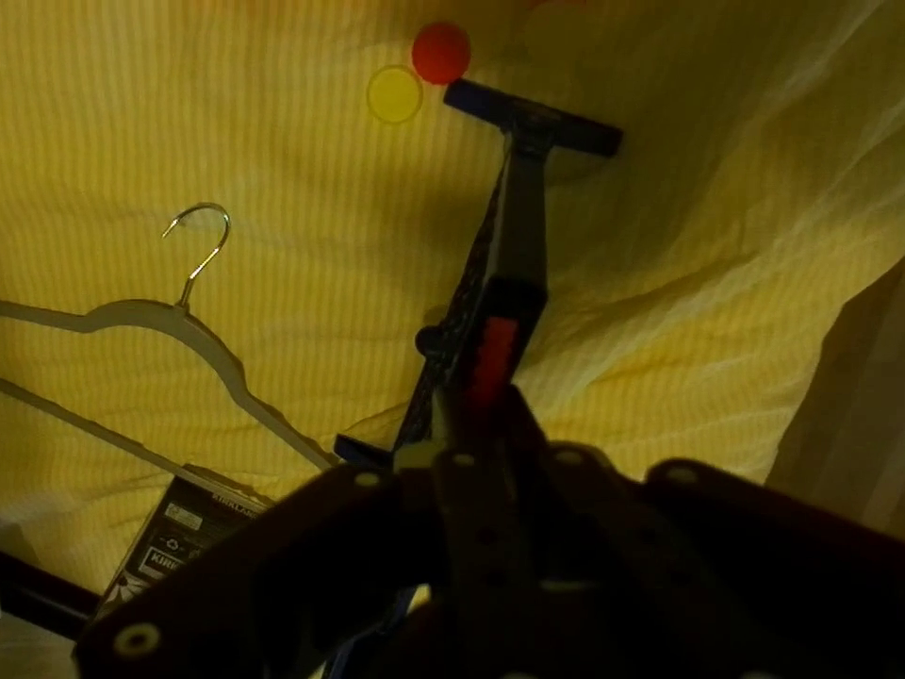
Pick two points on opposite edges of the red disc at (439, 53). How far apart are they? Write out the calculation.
Actual size ≈ 3.1 cm
Endpoints: (412, 53), (469, 53)
Apparent size = 469 − 412 = 57 px
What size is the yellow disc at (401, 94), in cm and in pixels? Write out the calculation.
Actual size ≈ 3.0 cm
Endpoints: (367, 94), (420, 94)
Apparent size = 420 − 367 = 53 px
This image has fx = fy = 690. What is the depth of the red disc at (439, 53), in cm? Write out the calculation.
Depth = focal length × actual size ÷ apparent size = 690 × 3.1 ÷ 57 = 37.5 cm
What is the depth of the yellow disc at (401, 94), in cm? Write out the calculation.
Depth = focal length × actual size ÷ apparent size = 690 × 3.0 ÷ 53 = 39.1 cm
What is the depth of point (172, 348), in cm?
49.8
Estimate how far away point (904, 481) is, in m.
1.39
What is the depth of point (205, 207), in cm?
43.2
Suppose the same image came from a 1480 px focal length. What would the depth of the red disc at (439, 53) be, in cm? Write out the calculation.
Depth = focal length × actual size ÷ apparent size = 1480 × 3.1 ÷ 57 = 80.5 cm
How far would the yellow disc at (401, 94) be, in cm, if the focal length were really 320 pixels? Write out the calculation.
Depth = focal length × actual size ÷ apparent size = 320 × 3.0 ÷ 53 = 18.1 cm
